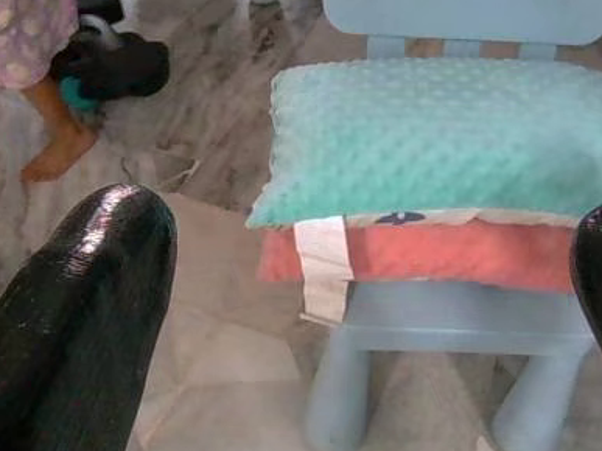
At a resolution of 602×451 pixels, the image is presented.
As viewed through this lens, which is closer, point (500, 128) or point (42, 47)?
point (500, 128)

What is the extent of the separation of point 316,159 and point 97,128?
0.889 metres

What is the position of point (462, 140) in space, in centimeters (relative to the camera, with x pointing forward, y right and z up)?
(60.3, 15.7, 8.2)

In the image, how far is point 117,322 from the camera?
8.1 cm

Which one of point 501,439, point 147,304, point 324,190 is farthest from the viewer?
point 501,439

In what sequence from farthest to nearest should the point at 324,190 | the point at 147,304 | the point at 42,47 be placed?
the point at 42,47 > the point at 324,190 > the point at 147,304

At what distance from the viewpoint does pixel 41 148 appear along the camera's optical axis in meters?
1.320

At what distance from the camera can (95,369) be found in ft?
0.246

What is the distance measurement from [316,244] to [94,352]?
1.722 feet

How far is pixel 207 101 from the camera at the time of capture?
1418 millimetres

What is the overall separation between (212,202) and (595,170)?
76.1 cm

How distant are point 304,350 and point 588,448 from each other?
1.414 ft

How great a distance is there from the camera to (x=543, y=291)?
26.72 inches

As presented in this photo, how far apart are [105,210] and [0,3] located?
116.0cm

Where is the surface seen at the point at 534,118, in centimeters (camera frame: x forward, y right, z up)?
(62.0, 23.5, 10.7)

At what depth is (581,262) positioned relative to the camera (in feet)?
0.331

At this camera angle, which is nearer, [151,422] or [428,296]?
[428,296]

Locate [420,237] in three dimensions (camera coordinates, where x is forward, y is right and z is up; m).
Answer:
(0.633, 0.121, -0.011)

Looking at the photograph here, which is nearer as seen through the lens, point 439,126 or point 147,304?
point 147,304

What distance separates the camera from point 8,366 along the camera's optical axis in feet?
0.210

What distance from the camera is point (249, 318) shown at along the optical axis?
3.411 ft

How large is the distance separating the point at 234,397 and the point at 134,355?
89.4 cm

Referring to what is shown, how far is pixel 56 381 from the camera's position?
0.216 feet
